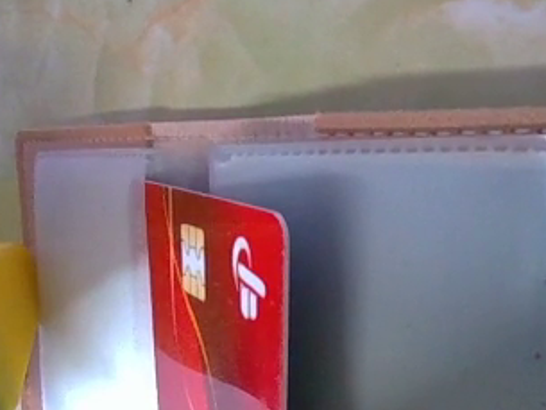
lens-to-red card at pixel (219, 346) distance:
108 millimeters
lens-to-point at (197, 179) distance:
120 millimeters
lens-to-point at (86, 290) distance:
149 millimeters
